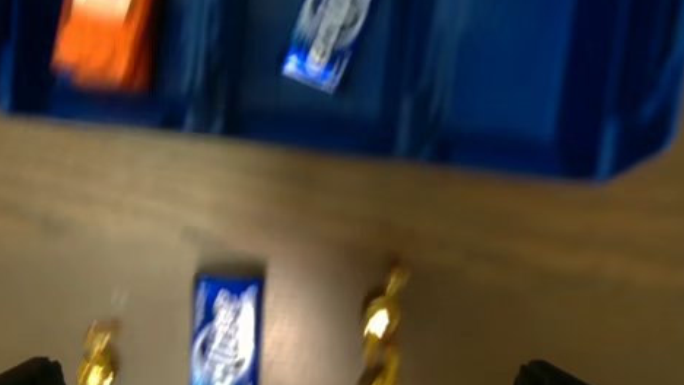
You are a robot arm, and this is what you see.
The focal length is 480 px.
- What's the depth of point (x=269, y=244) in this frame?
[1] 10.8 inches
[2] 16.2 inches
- 1
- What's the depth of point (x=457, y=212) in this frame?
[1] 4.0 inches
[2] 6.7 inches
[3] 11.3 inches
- 3
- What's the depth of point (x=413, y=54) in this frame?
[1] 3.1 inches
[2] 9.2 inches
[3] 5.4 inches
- 2
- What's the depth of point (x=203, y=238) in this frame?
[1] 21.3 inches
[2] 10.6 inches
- 2
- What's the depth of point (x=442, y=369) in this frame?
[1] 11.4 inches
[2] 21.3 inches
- 1
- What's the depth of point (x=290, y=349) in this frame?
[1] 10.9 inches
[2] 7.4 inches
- 1
